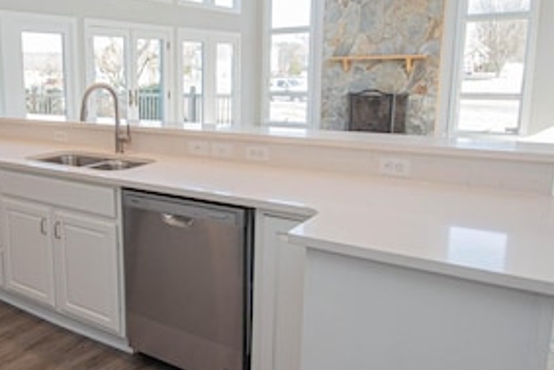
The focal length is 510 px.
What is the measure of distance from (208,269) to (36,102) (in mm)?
4274

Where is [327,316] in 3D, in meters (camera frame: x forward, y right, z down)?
(1.55, 0.12, 0.37)

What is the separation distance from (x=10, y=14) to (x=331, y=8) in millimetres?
5533

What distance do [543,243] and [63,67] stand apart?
212 inches

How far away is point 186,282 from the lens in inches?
82.5

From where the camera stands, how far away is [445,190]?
2.20m

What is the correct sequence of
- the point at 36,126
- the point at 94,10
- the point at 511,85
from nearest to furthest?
1. the point at 36,126
2. the point at 94,10
3. the point at 511,85

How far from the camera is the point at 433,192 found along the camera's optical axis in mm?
2165

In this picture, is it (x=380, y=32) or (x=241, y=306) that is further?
(x=380, y=32)

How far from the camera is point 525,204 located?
80.8 inches

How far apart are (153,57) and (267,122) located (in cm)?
301

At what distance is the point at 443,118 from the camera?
28.2ft

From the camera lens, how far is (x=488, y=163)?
226 centimetres

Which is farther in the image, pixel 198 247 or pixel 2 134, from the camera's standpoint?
pixel 2 134

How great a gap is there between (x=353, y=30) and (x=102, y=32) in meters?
4.34

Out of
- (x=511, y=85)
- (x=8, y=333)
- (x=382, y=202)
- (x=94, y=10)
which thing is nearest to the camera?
(x=382, y=202)

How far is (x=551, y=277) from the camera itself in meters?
1.33

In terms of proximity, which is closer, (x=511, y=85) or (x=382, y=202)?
(x=382, y=202)

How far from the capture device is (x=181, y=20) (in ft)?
24.8

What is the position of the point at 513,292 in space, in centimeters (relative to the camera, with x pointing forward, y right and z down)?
(136, 51, 24)

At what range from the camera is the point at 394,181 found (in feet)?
7.69

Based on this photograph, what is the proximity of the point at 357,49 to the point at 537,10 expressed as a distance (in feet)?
7.69

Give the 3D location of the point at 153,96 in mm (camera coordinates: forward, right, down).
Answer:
(7275, -1859, -1311)
